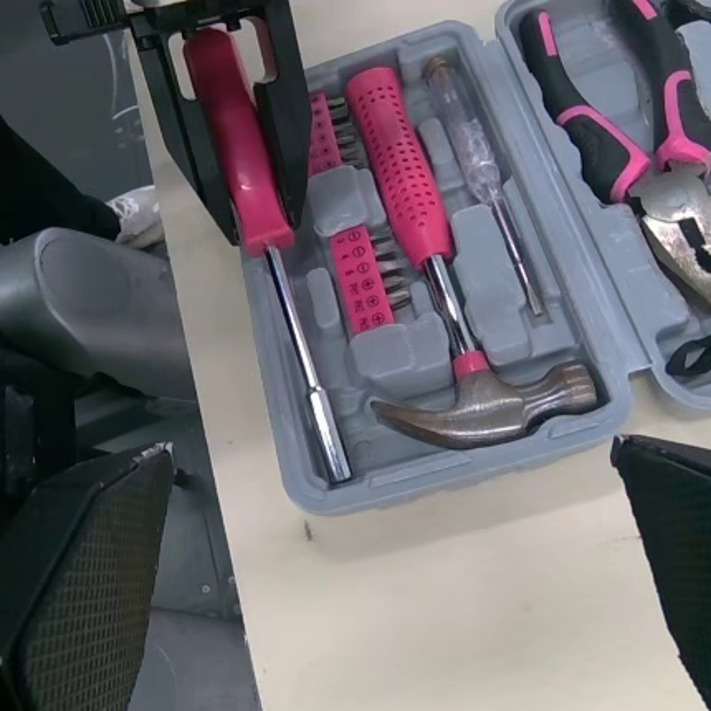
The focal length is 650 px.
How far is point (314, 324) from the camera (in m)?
0.25
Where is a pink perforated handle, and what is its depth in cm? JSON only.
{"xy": [412, 197], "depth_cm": 25.5}
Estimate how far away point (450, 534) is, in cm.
22.2
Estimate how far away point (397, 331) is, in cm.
23.7
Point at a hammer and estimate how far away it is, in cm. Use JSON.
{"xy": [491, 412], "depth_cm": 21.9}
